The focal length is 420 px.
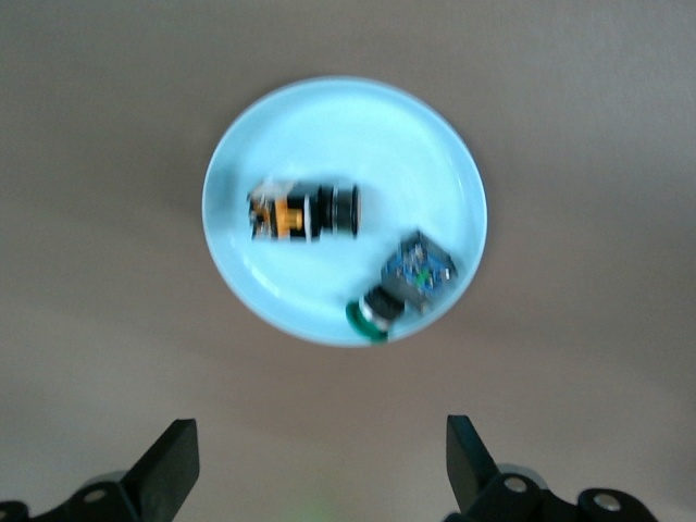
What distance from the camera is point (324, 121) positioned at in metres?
0.258

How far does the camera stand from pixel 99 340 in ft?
1.189

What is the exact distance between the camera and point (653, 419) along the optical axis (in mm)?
355

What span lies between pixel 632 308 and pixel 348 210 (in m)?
0.224

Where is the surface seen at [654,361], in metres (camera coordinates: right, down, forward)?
(0.237, 0.075, 0.327)

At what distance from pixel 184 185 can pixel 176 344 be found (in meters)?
0.144

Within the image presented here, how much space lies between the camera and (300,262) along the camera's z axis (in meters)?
0.307

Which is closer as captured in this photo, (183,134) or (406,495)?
(183,134)

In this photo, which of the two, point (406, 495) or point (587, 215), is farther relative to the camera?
point (406, 495)

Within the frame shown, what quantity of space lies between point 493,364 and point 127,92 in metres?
0.327

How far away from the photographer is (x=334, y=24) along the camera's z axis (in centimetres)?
23.5

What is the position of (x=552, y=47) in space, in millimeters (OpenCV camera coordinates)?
(112, -122, 232)

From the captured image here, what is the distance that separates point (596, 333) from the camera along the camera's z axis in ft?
1.046

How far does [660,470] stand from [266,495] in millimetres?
384

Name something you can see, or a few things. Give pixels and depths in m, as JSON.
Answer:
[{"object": "orange switch", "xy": [299, 212], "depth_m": 0.251}, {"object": "plate", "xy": [283, 131], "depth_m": 0.263}]

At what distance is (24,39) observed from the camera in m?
0.252

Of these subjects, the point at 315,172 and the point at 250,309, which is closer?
the point at 315,172

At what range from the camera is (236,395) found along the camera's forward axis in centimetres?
38.1
